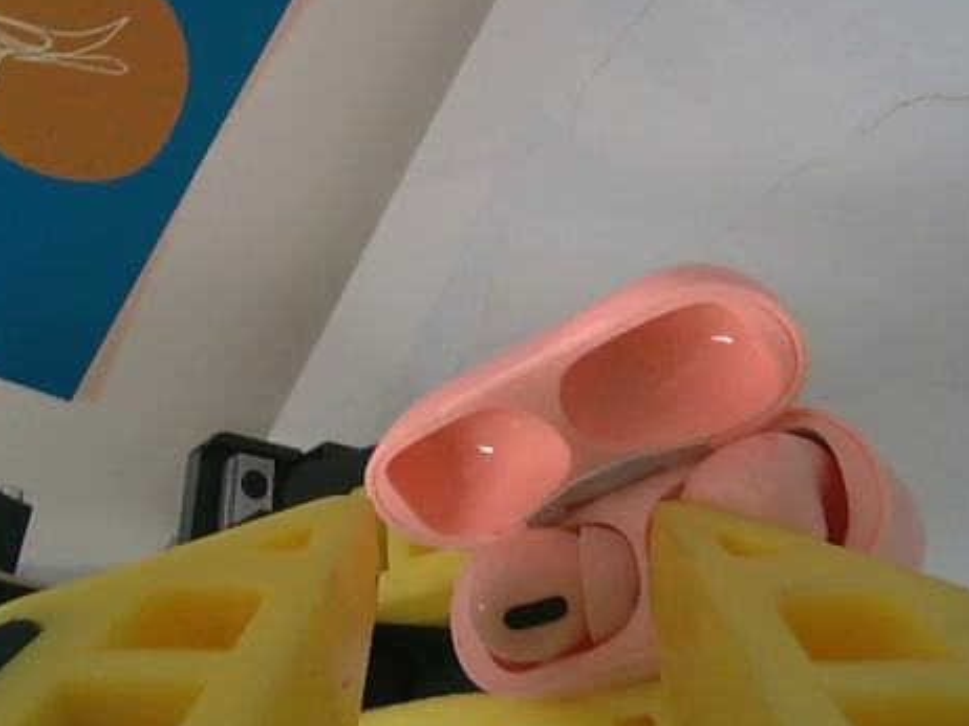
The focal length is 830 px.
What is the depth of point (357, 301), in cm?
62.7
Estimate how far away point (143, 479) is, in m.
0.652
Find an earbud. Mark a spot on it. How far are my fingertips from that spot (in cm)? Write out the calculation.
Where the fingertips would meet: pixel (517, 538), depth ≈ 9.4 cm
Earbud: pixel (554, 590), depth ≈ 10.1 cm
Forward = object depth - fingertip depth = 10.1 - 9.4 = 0.7 cm
Right of the fingertips ≈ 0.5 cm
Down from the fingertips ≈ 0.9 cm
Straight-line distance = sqrt(forward^2 + right^2 + down^2) = sqrt(0.7^2 + 0.5^2 + 0.9^2) = 1.2 cm
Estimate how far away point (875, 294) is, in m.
0.311
